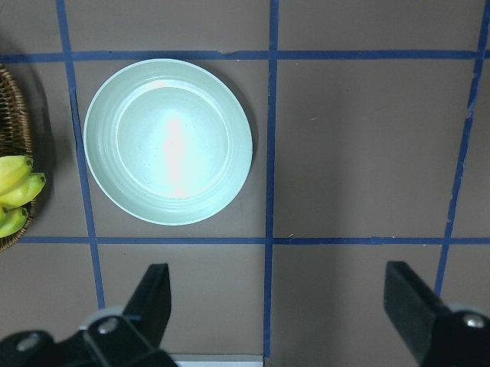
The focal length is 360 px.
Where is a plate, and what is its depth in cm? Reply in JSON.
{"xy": [167, 137], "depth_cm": 43.7}
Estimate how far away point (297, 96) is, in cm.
42.6
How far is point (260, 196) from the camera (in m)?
0.465
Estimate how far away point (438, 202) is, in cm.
46.8
